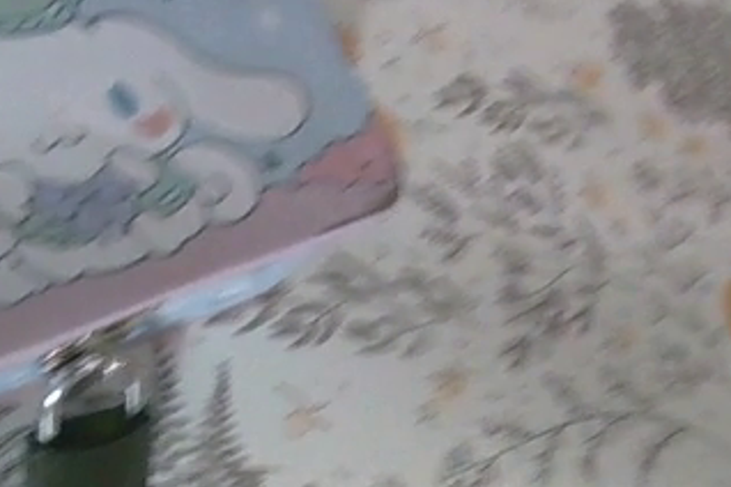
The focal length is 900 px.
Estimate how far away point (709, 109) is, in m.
0.48
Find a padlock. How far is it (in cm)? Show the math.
Location: (86, 467)
Edges: (35, 427), (150, 427)
Span in pixels = 150 - 35 = 115 px
Physical span ~ 2.8 cm
Depth = focal length * physical span / span in pixels = 900 * 2.8 / 115 = 21.9 cm
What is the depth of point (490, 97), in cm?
38.6
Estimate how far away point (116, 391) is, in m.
0.22
